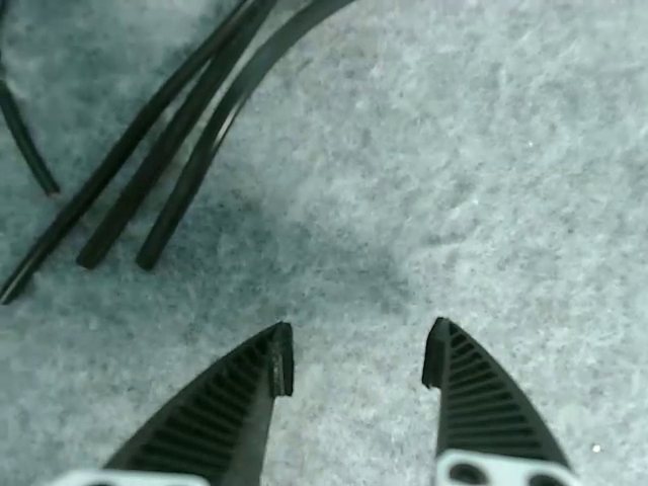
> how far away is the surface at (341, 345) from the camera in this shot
The depth of the surface at (341, 345) is 142 mm.
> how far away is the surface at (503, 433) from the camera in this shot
The depth of the surface at (503, 433) is 84 mm.
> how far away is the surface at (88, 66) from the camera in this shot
The depth of the surface at (88, 66) is 134 mm.
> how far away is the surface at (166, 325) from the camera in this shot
The depth of the surface at (166, 325) is 140 mm.
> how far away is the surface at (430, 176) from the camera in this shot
The depth of the surface at (430, 176) is 140 mm.
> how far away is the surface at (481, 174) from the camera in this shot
The depth of the surface at (481, 174) is 141 mm.
